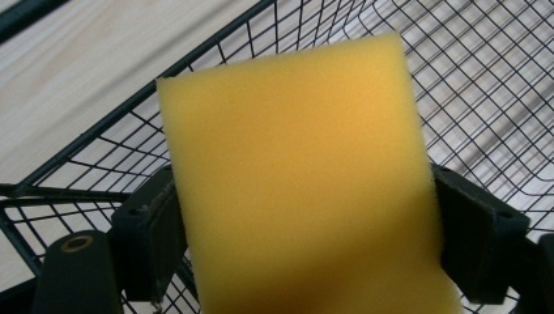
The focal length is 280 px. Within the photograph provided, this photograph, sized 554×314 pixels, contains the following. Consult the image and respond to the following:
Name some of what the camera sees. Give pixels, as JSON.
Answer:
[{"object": "sponge", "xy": [301, 177]}]

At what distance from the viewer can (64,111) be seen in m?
0.169

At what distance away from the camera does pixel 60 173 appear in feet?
0.538

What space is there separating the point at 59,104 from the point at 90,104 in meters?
0.019

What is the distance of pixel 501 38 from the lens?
177 mm

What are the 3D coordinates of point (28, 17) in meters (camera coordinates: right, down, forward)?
(-0.044, -0.025, 0.050)

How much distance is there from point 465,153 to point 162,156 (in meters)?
0.177

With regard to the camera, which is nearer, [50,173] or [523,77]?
[50,173]

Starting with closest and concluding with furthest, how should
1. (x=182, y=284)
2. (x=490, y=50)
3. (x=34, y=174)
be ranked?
(x=34, y=174), (x=182, y=284), (x=490, y=50)

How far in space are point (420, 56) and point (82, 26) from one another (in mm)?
211

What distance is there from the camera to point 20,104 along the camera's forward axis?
6.67 inches

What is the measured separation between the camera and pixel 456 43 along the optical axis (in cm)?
17.6

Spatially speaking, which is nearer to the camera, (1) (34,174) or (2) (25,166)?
(1) (34,174)

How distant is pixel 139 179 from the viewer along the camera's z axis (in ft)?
0.534

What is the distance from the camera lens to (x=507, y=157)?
16.7cm

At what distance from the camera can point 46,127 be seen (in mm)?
168

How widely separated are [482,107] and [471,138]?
2.1cm

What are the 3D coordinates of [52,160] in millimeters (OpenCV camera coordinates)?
(-69, 1, 87)
